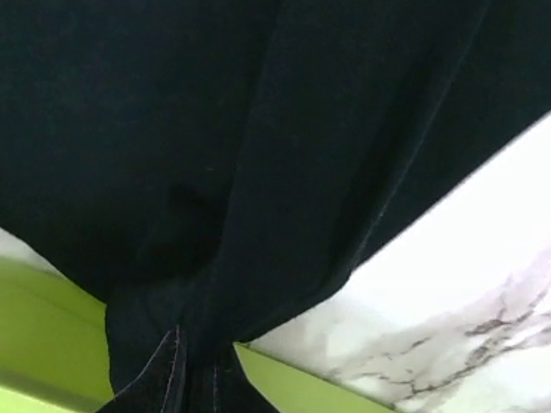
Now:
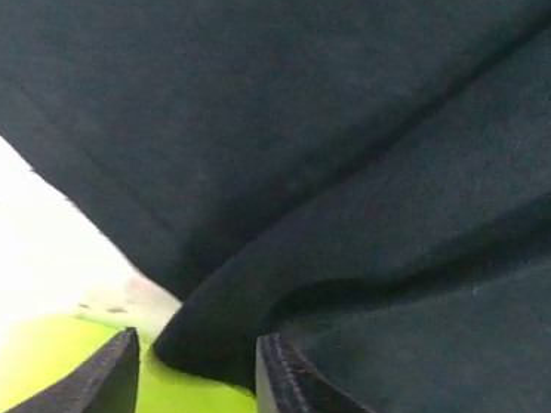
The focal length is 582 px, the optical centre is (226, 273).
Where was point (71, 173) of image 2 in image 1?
out of view
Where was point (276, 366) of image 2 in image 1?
on the gripper
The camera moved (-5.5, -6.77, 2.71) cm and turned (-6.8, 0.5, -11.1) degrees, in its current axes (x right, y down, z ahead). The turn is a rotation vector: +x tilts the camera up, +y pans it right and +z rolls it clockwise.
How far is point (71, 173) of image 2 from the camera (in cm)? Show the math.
Match in image 1: out of view, so can't triangulate
Depth by eye: about 16.6 cm
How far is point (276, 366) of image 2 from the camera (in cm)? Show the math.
Match in image 1: it moves with the camera, so can't triangulate
Depth by eye: about 11.9 cm
